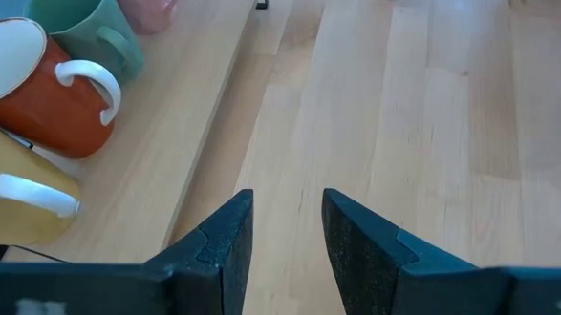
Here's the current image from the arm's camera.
Q: If the wrist camera were remounted upside down, on which side of the green mug would the gripper show up in its photos, left or right?
A: left
Q: Working up from the photo's lower edge, would the green mug be met sooner than the handle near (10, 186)?
A: no
Q: From the camera's view, which side of the gripper, right or left, is opposite the side the handle is on?
A: right
Q: Is `depth(the green mug) - depth(the handle)` positive or negative?
A: positive
Q: In a left-to-right mirrored copy of this picture, which half holds the green mug: left or right?
A: right
